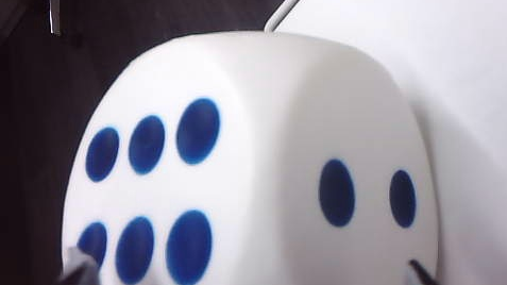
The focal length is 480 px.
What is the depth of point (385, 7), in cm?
19.1
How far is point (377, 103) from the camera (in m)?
0.141
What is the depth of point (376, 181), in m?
0.130
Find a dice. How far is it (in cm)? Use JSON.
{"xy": [250, 190], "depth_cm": 10.1}
